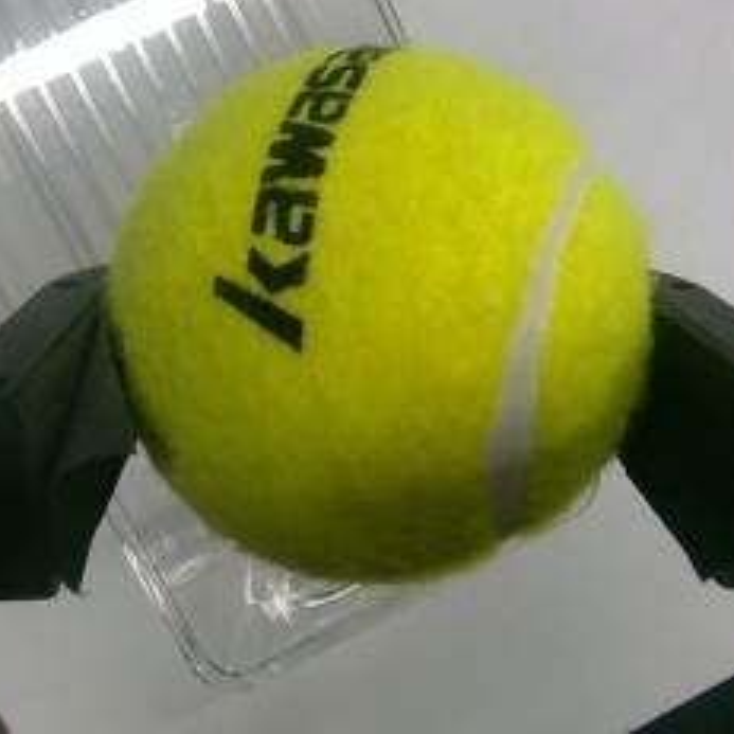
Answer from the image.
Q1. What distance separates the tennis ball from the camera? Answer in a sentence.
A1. The camera is 2.8 in from the tennis ball.

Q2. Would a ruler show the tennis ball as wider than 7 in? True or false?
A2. false

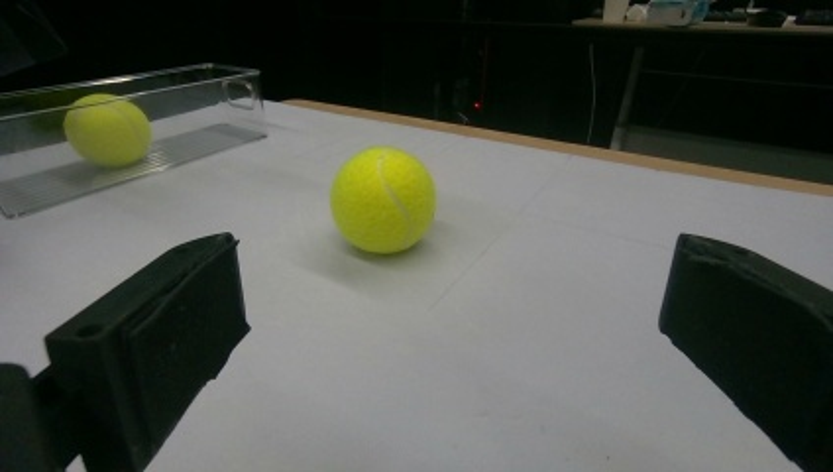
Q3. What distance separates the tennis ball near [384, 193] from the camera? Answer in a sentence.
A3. The camera is 9.4 in from the tennis ball near [384, 193].

